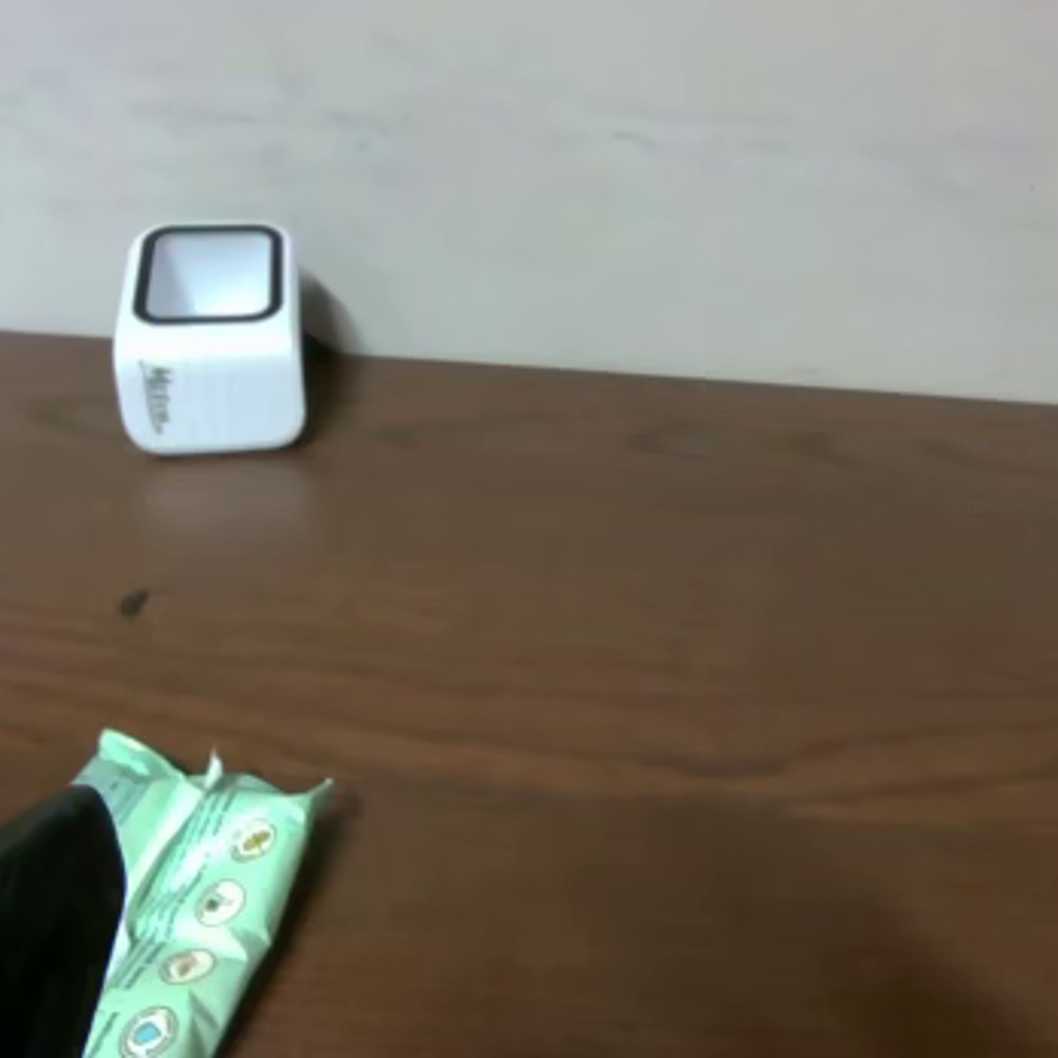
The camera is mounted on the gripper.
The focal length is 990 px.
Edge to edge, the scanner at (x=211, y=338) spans 8.8 centimetres.
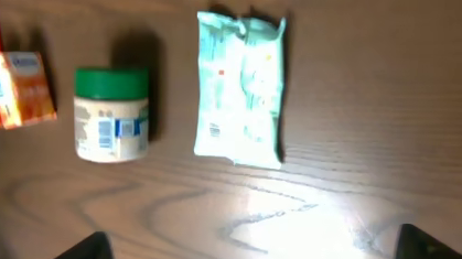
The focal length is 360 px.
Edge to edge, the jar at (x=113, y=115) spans 6.3 centimetres.
